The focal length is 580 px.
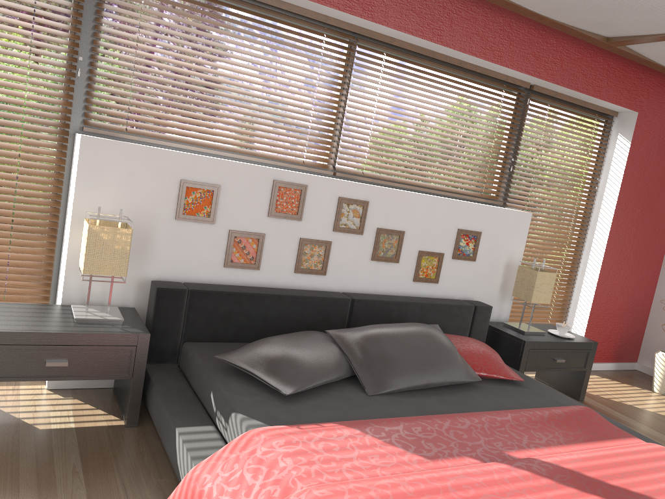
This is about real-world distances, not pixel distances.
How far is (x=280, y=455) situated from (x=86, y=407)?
1242mm

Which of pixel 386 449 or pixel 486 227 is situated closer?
pixel 386 449

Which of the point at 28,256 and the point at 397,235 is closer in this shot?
the point at 28,256

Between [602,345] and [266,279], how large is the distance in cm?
319

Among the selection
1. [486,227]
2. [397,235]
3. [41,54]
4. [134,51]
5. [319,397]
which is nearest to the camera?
[319,397]

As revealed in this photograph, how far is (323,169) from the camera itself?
3.52m

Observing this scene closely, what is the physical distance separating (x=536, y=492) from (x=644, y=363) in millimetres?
3865

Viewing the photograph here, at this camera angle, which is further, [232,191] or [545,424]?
[232,191]

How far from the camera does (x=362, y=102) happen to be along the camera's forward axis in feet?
11.6

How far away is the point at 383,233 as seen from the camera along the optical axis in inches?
135

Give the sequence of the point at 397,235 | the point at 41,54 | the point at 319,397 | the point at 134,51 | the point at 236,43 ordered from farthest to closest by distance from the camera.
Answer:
the point at 397,235, the point at 236,43, the point at 134,51, the point at 41,54, the point at 319,397

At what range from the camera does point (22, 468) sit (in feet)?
6.79

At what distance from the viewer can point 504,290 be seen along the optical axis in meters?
4.02

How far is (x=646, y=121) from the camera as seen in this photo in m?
4.52

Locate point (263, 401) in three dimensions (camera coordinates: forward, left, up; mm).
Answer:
(2253, 271, -596)

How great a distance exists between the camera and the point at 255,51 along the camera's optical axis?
3.21 metres

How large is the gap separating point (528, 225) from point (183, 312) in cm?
247

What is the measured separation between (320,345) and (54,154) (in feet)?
5.19

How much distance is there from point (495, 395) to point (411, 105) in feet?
6.13

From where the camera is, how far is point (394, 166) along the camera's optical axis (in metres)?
3.74

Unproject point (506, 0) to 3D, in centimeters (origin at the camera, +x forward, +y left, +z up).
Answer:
(329, -99, 142)

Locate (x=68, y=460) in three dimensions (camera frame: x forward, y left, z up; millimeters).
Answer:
(2166, 993, -795)

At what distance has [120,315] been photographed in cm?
258
